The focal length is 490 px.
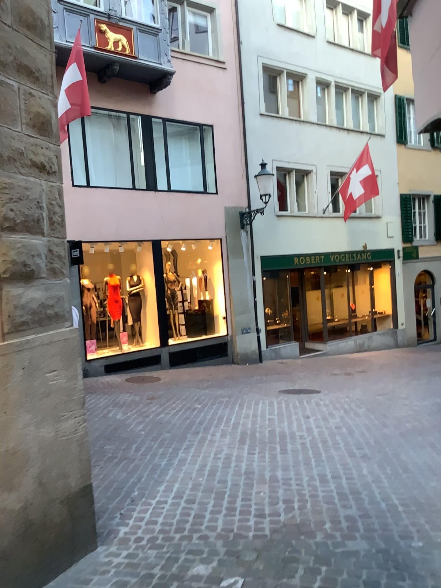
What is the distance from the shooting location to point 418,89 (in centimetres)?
357

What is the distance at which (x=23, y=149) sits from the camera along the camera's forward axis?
264 centimetres

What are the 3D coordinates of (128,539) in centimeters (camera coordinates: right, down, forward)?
(-58, 161, 314)

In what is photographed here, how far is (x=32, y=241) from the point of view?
2650 millimetres

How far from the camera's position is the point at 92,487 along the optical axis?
4016mm

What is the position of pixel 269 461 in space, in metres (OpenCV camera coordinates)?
(0.44, 1.56, 4.41)

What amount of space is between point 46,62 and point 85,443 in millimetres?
2293

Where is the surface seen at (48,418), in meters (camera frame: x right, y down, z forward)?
(-0.95, 0.72, 2.72)

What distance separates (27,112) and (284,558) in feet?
9.46

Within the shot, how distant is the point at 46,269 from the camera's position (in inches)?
109

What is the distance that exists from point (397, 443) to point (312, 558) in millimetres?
2324

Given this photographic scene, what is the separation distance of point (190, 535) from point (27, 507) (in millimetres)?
1111

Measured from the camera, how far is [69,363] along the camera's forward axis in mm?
2893

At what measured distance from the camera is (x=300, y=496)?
3.67m

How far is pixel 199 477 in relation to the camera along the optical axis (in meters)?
4.10

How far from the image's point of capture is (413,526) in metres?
3.20
